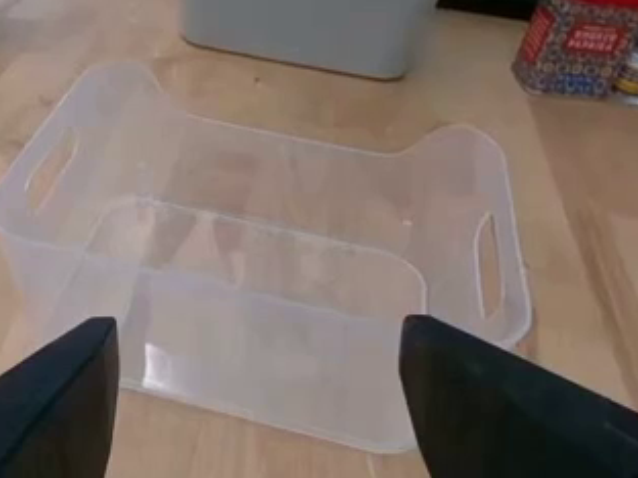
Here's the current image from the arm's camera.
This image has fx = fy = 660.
Query: closer one? the spot at pixel (594, 221) / the spot at pixel (587, 319)
Result: the spot at pixel (587, 319)
Query: closer one? the spot at pixel (289, 62) / the spot at pixel (146, 215)
Result: the spot at pixel (146, 215)
Query: closer one? the spot at pixel (587, 448) / the spot at pixel (424, 364)
Result: the spot at pixel (587, 448)
Query: does the spot at pixel (146, 258) sit further than 56 cm away from the lens
True or false?
Result: false
